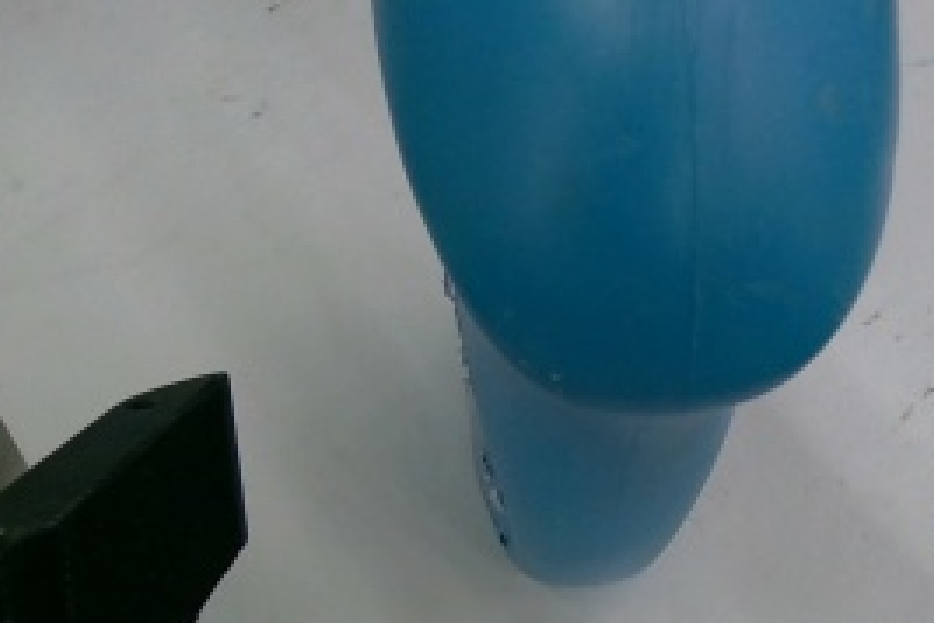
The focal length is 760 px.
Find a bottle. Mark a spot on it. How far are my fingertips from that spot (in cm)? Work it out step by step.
Where the fingertips would meet: at (580, 404), depth ≈ 11.2 cm
Bottle: at (638, 239), depth ≈ 6.7 cm
Forward = object depth − fingertip depth = 6.7 − 11.2 = -4.5 cm
Right of the fingertips ≈ 0.2 cm
Down from the fingertips ≈ -1.7 cm
Straight-line distance = √(forward² + right² + down²) = √((-4.5)² + 0.2² + (-1.7)²) = 4.8 cm
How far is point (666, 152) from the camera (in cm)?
6.4
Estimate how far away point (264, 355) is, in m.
0.233
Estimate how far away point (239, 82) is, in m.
0.278
